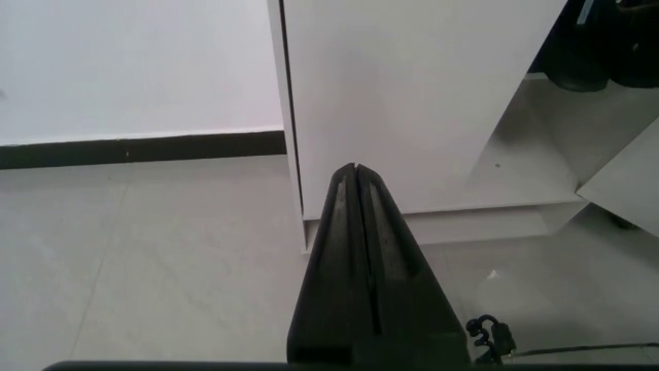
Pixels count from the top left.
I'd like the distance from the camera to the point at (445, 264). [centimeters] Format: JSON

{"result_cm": 57}

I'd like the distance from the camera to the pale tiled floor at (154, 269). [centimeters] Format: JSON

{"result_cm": 56}

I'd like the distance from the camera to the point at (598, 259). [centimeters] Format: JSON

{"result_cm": 57}

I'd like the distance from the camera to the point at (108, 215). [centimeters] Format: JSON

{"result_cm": 61}

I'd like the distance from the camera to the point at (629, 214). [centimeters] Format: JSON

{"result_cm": 46}

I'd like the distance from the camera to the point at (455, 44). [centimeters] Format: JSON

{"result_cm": 28}

